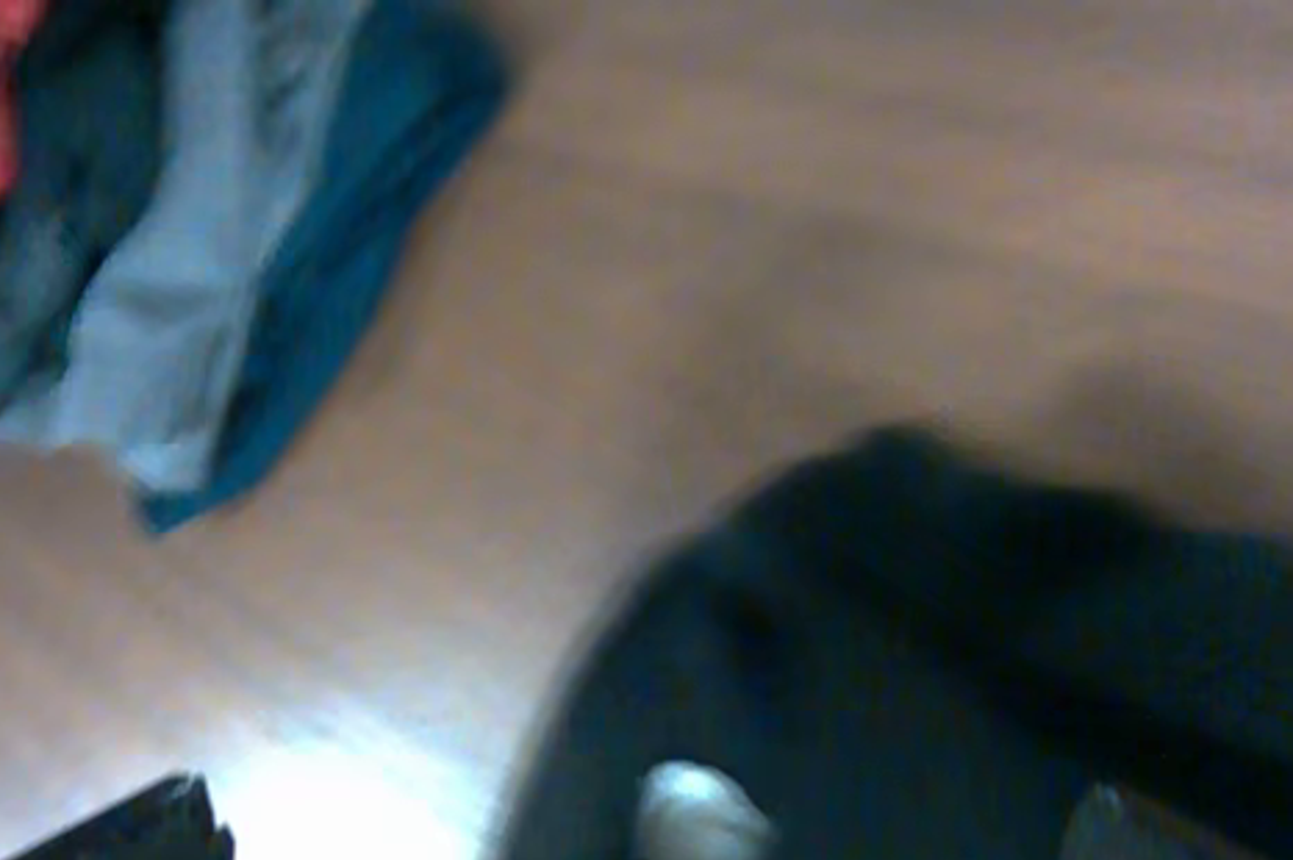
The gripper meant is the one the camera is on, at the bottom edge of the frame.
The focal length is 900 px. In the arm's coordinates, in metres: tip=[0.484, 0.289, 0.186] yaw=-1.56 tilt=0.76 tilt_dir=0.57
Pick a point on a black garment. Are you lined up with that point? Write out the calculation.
Black garment: at (942, 647)
Spot straight below the gripper: (908, 744)
Offset right in the picture ~ 0.008 m
Offset up in the picture ~ 0.024 m
Picture right, in the arm's axes = (cos(yaw), sin(yaw)) = (cos(-1.56), sin(-1.56)) = (0.011, -1.000)
Picture up, in the arm's axes = (-sin(yaw), cos(yaw)) = (1.000, 0.011)
Move = offset right * picture right + offset up * picture up = 0.008 * (0.011, -1.000) + 0.024 * (1.000, 0.011) = (0.024, -0.008) m
New position = tip + move = (0.484, 0.289) + (0.024, -0.008) = (0.508, 0.281) m
Distance to move = sqrt(0.024**2 + (-0.008)**2) = 0.025 m
Lined up (within 0.02 m)? 0.025 >= 0.02, so no
